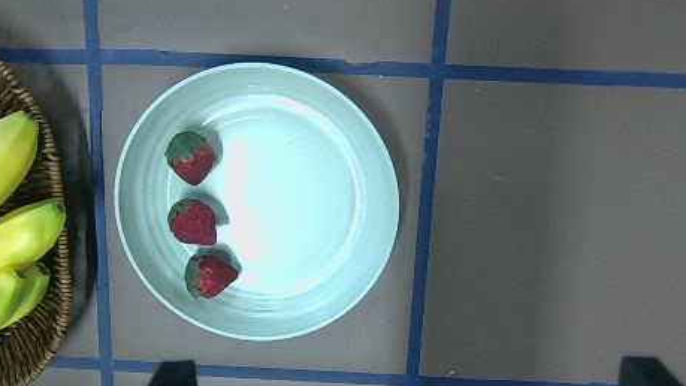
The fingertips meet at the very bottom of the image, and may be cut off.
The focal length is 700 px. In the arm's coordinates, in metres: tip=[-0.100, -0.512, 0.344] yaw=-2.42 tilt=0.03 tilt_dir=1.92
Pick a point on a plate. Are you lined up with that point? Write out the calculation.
Plate: pixel (322, 192)
Going straight down, the gripper lands at: (388, 144)
Offset right in the image ≈ -0.049 m
Offset up in the image ≈ -0.033 m
Image right, in the arm's axes = (cos(yaw), sin(yaw)) = (cos(-2.42), sin(-2.42)) = (-0.751, -0.661)
Image up, in the arm's axes = (-sin(yaw), cos(yaw)) = (0.661, -0.751)
Move = offset right × image right + offset up × image up = -0.049 × (-0.751, -0.661) + (-0.033) × (0.661, -0.751) = (0.015, 0.057) m
New position = tip + move = (-0.100, -0.512) + (0.015, 0.057) = (-0.085, -0.455) m
Length of the move = √(0.015² + 0.057²) = 0.059 m
Lined up (within 0.02 m)? 0.059 ≥ 0.02, so no
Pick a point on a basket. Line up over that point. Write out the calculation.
Basket: pixel (23, 358)
Going straight down, the gripper lands at: (388, 144)
Offset right in the image ≈ -0.270 m
Offset up in the image ≈ -0.150 m
Image right, in the arm's axes = (cos(yaw), sin(yaw)) = (cos(-2.42), sin(-2.42)) = (-0.751, -0.661)
Image up, in the arm's axes = (-sin(yaw), cos(yaw)) = (0.661, -0.751)
Move = offset right × image right + offset up × image up = -0.270 × (-0.751, -0.661) + (-0.150) × (0.661, -0.751) = (0.104, 0.291) m
New position = tip + move = (-0.100, -0.512) + (0.104, 0.291) = (0.004, -0.221) m
Length of the move = √(0.104² + 0.291²) = 0.309 m
Lined up already (within 0.02 m)? 0.309 ≥ 0.02, so no
